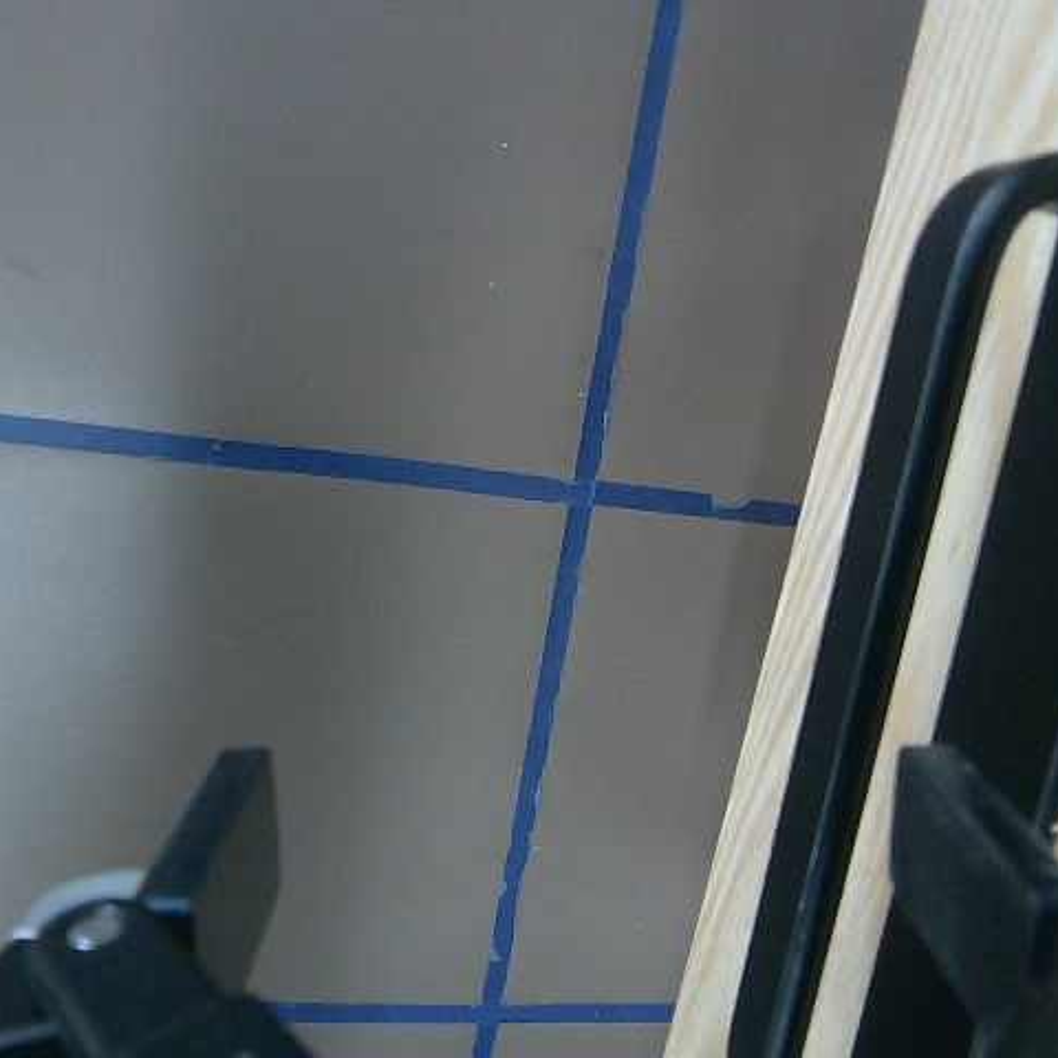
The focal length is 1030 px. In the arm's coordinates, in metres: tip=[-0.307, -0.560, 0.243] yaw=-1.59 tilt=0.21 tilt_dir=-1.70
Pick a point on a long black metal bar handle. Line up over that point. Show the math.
Long black metal bar handle: pixel (970, 225)
Spot straight below the gripper: (419, 490)
Error right in the image ~ 0.046 m
Error up in the image ~ 0.080 m
Image right, in the arm's axes = (cos(yaw), sin(yaw)) = (cos(-1.59), sin(-1.59)) = (-0.019, -1.000)
Image up, in the arm's axes = (-sin(yaw), cos(yaw)) = (1.000, -0.019)
Move = error right * image right + error up * image up = 0.046 * (-0.019, -1.000) + 0.080 * (1.000, -0.019) = (0.079, -0.048) m
Target = tip + move = (-0.307, -0.560) + (0.079, -0.048) = (-0.228, -0.608) m
Distance to move = sqrt(0.079**2 + (-0.048)**2) = 0.092 m
Lined up already (within 0.02 m)? 0.092 >= 0.02, so no
